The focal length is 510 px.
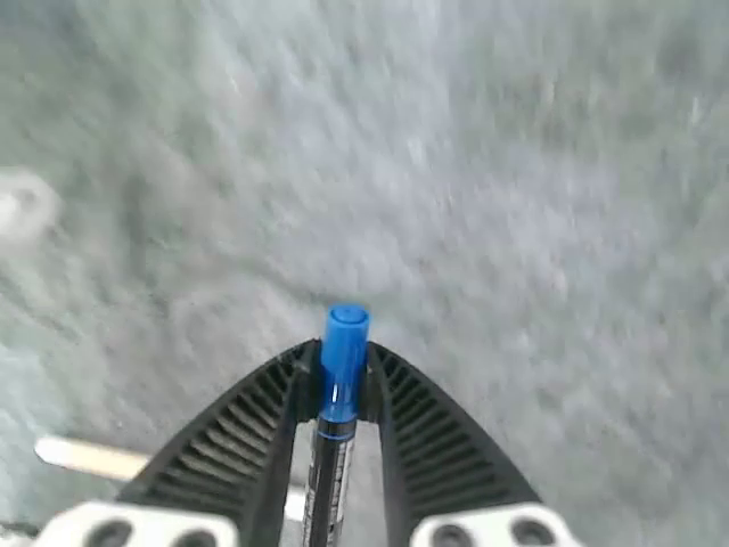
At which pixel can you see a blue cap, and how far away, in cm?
(343, 342), 12.3 cm

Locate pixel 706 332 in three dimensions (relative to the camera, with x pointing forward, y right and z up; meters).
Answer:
(0.214, 0.138, -0.024)

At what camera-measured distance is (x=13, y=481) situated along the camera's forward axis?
0.276 metres

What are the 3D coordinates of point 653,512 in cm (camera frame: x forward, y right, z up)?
(23.4, 12.6, -10.8)

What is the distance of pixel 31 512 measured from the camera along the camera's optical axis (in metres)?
0.278

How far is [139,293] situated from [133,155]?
0.063 m

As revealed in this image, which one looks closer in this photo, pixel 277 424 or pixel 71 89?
pixel 277 424

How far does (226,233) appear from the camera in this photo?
23.0 cm

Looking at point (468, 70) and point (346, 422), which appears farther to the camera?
point (468, 70)

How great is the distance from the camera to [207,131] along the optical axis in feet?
0.724

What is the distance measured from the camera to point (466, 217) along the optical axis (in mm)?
217

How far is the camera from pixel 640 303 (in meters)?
0.215

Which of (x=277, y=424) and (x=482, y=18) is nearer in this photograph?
(x=277, y=424)

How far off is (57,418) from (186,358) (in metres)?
0.081

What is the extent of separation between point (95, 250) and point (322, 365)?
16.6 cm

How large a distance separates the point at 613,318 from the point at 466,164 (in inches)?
3.54

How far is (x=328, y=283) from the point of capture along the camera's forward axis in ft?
0.756

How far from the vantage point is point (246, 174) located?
0.223 metres
